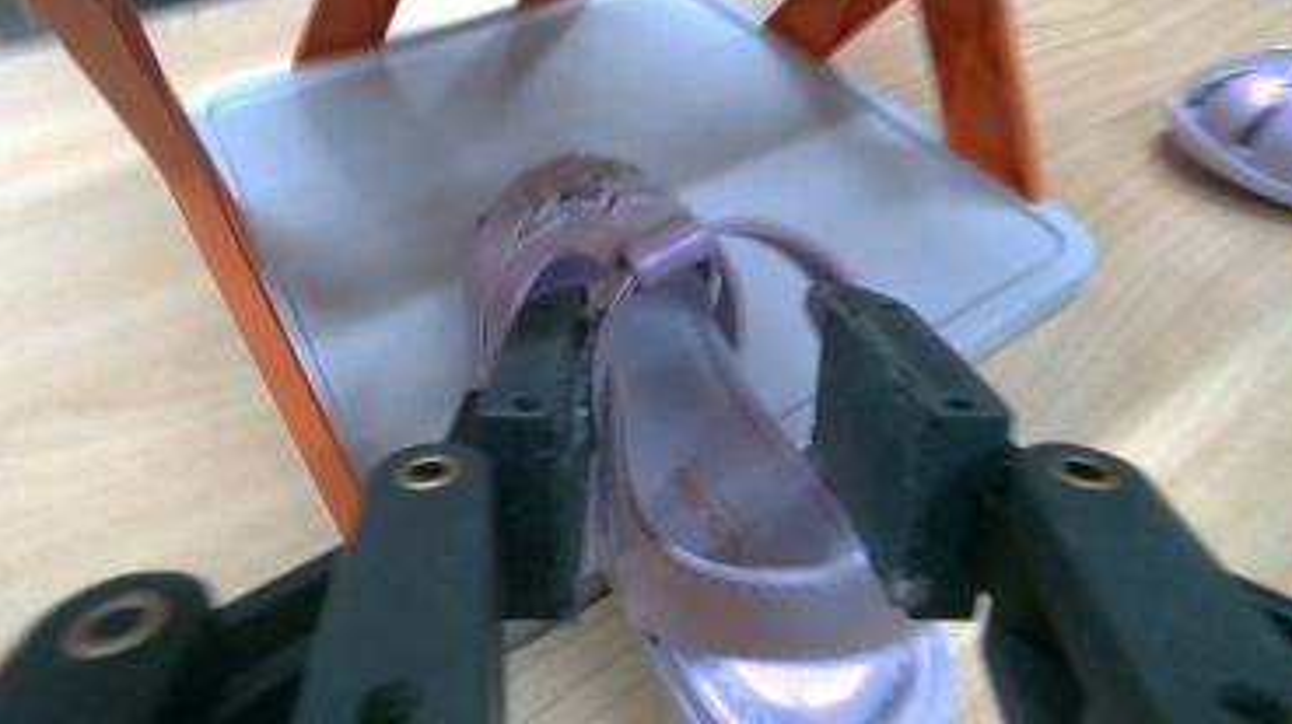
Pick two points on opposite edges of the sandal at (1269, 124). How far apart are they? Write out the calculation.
Real size ≈ 5.3 cm
Edge pixels: (1269, 50), (1269, 197)
Apparent size = 197 - 50 = 147 px
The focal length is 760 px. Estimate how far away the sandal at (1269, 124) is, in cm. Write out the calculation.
Depth = focal length × real size / apparent size = 760 × 5.3 / 147 = 27.4 cm
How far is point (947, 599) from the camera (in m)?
0.080
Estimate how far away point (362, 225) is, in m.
0.253
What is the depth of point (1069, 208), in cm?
27.4
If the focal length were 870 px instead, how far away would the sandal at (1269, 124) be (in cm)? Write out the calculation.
Depth = focal length × real size / apparent size = 870 × 5.3 / 147 = 31.4 cm
